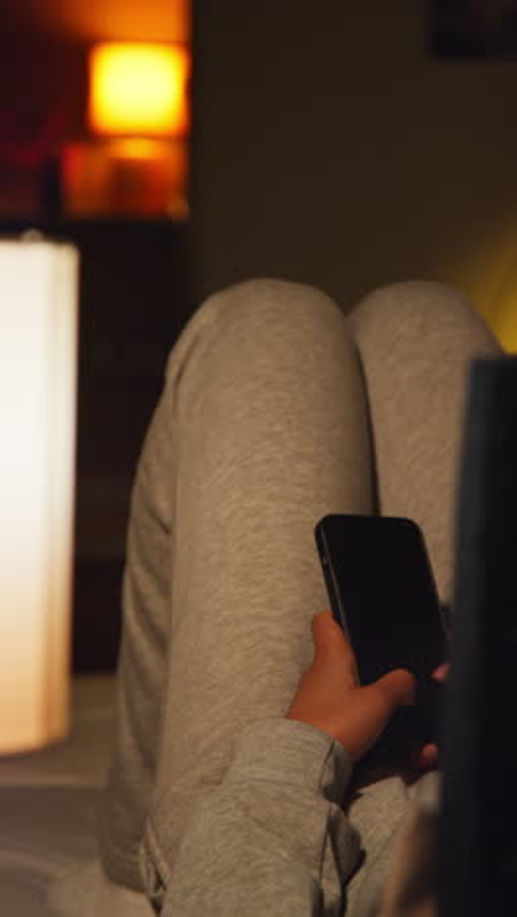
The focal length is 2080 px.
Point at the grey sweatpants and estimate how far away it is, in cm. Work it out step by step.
Pixel: (259, 510)
Edge pixels: (106, 868), (388, 287)
Size in the image = sqrt((388 - 106)**2 + (868 - 287)**2) = 646 px
Actual size ~ 44.5 cm
Distance = focal length * actual size / size in the image = 2080 * 44.5 / 646 = 143.3 cm
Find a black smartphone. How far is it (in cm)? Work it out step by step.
Pixel: (386, 606)
Edge pixels: (355, 516), (433, 739)
Size in the image = sqrt((433 - 355)**2 + (739 - 516)**2) = 236 px
Actual size ~ 14.6 cm
Distance = focal length * actual size / size in the image = 2080 * 14.6 / 236 = 128.7 cm
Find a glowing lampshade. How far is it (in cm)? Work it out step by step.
Pixel: (140, 89)
Edge pixels: (91, 79), (187, 102)
Size in the image = sqrt((187 - 91)**2 + (102 - 79)**2) = 99 px
Actual size ~ 21.4 cm
Distance = focal length * actual size / size in the image = 2080 * 21.4 / 99 = 449.6 cm
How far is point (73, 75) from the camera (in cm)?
478.1
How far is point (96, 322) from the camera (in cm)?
409.1
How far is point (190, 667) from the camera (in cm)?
131.0
